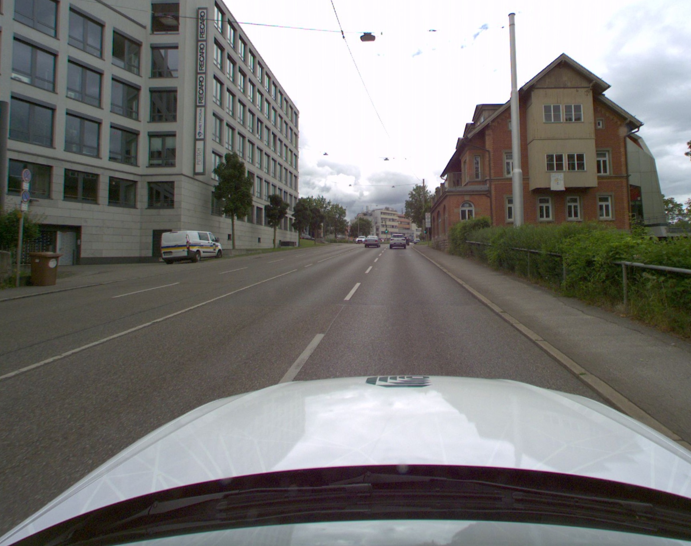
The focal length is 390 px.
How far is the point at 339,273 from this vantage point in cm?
1502

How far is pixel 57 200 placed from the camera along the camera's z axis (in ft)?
85.0

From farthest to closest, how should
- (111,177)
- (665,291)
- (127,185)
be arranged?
(127,185) → (111,177) → (665,291)

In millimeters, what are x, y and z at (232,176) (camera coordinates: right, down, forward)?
(-9150, -8007, 32831)

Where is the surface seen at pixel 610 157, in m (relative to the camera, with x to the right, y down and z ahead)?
(19.61, -8.30, 25.86)

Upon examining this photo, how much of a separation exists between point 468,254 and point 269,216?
29336 millimetres

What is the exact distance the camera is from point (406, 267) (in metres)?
17.1

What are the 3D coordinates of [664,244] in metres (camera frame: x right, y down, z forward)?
(4.86, -0.40, 5.38)

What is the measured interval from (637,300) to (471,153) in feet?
80.4

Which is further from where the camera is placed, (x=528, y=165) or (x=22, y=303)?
(x=528, y=165)

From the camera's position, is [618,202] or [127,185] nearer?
[618,202]

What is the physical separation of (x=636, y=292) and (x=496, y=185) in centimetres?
2284

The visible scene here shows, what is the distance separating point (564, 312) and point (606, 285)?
1.14 metres

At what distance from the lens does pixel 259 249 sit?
130 ft

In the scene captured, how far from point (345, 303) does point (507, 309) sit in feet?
10.9

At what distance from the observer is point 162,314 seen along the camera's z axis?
8037 mm

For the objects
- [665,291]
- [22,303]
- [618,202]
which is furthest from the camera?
[618,202]

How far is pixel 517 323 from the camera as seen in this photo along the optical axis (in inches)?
242

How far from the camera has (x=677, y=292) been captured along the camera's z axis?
514 centimetres

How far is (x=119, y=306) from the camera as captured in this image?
30.2 ft

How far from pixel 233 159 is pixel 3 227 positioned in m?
21.8

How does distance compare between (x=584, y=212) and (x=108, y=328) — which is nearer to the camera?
(x=108, y=328)

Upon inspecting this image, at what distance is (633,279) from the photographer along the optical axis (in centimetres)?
632
